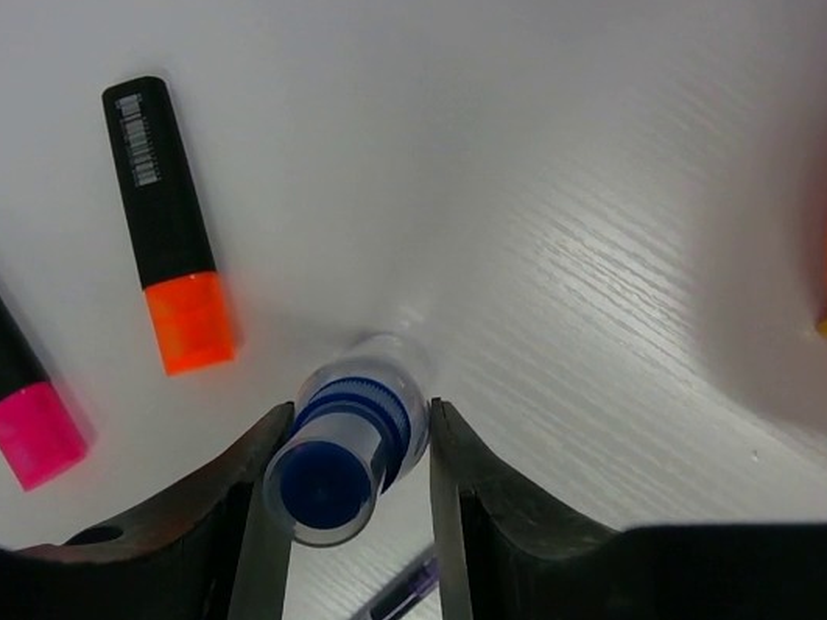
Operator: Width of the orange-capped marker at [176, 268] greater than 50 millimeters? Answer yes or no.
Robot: no
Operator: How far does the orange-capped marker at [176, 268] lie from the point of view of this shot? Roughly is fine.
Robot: 21 centimeters
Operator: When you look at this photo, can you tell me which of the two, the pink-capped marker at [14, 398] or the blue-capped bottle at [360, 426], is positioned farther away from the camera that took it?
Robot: the pink-capped marker
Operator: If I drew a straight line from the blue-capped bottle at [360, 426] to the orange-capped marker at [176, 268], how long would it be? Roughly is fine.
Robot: 13 centimeters
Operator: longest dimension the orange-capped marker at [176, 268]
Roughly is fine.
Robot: 10 centimeters
